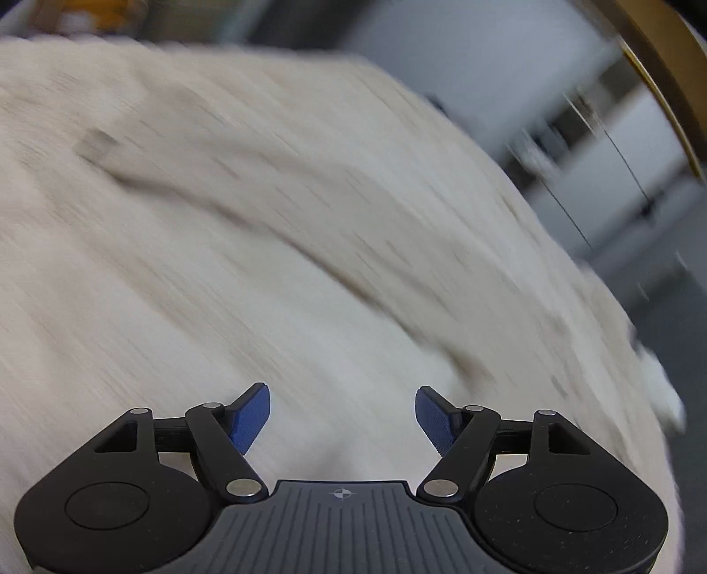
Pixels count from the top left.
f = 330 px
Can you tell me whether the surface at (172, 432) or the surface at (537, 129) is closer to the camera? Format: JSON -> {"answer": "surface at (172, 432)"}
Find which of the surface at (454, 63) and the surface at (539, 458) lies farther from the camera. Format: JSON -> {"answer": "surface at (454, 63)"}
Pick the farther one: the surface at (306, 289) or the surface at (328, 33). Format: JSON -> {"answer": "surface at (328, 33)"}
does the surface at (318, 345) sit further than 44 cm away from the lens
Format: JSON -> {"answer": false}
What's the distance between the surface at (454, 63) and the surface at (539, 458)? I need it in cm. Format: JSON -> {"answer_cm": 284.4}
Calculate the distance from the surface at (172, 432) to the surface at (318, 345). I need it in cm. Format: JSON -> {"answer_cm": 17.8}
